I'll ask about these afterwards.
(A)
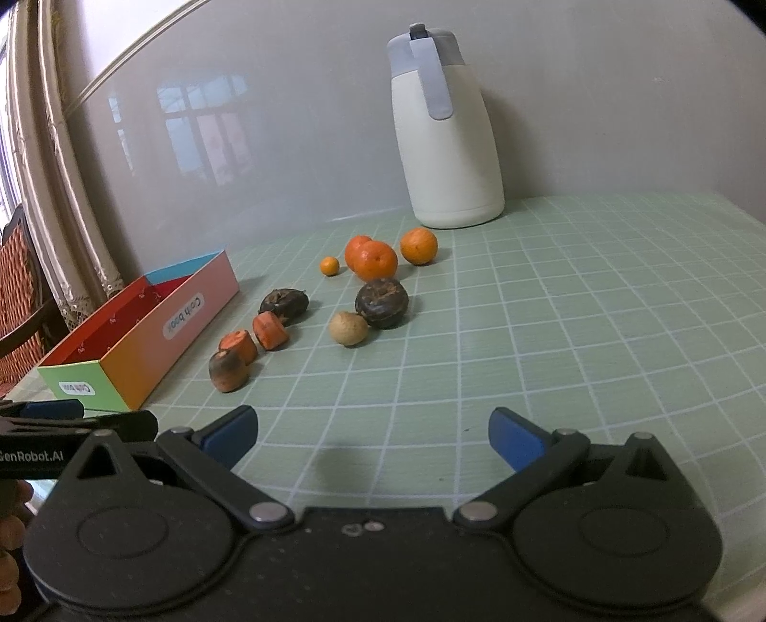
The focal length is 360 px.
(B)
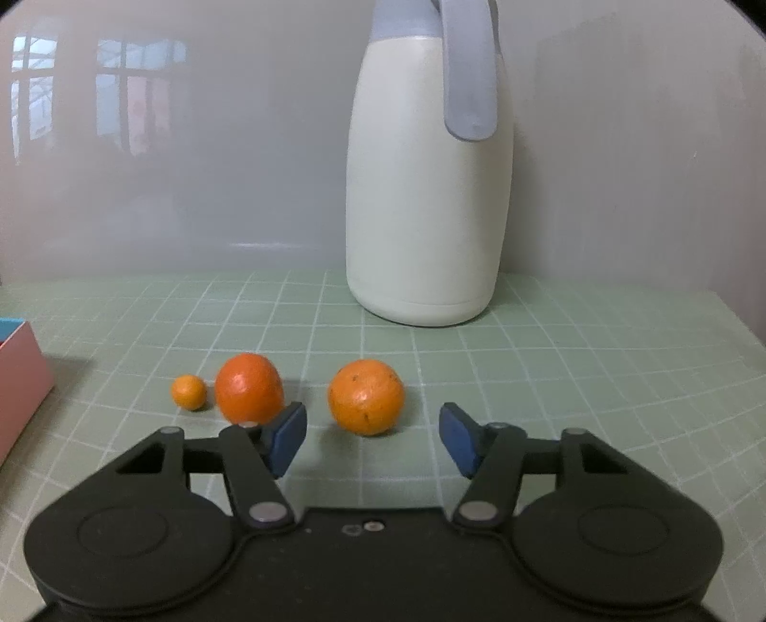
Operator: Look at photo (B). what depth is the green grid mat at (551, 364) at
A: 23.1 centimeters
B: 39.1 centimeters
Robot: A
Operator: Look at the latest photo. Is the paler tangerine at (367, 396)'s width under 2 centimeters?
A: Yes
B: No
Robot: B
